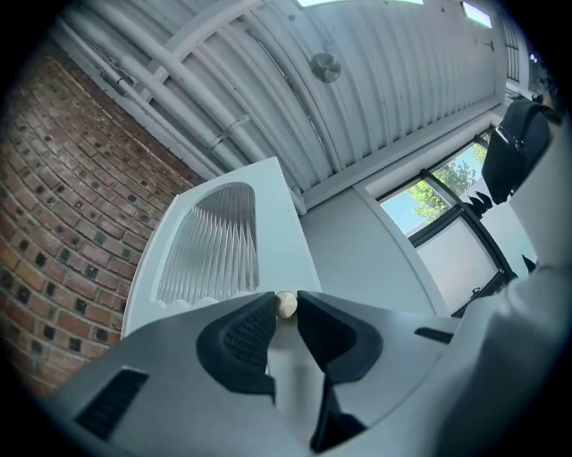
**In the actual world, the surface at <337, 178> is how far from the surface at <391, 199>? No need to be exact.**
Approximately 82 cm.

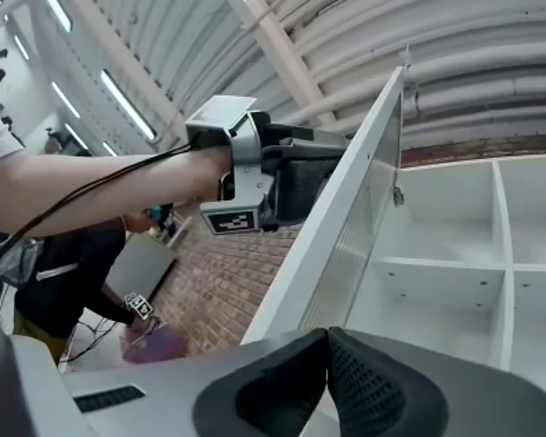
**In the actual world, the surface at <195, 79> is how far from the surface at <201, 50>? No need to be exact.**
Approximately 44 cm.

